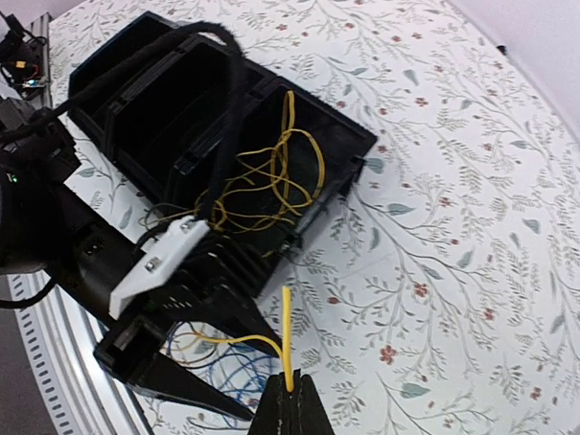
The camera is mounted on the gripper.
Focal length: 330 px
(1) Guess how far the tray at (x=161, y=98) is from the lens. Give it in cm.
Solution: approx. 34.4 centimetres
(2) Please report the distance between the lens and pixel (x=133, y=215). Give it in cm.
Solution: approx. 34.9 centimetres
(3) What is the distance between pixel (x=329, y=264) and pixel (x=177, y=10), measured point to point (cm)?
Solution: approx. 49.3 centimetres
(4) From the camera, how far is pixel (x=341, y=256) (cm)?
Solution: approx. 33.1 centimetres
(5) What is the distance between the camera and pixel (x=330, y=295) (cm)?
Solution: approx. 31.9 centimetres
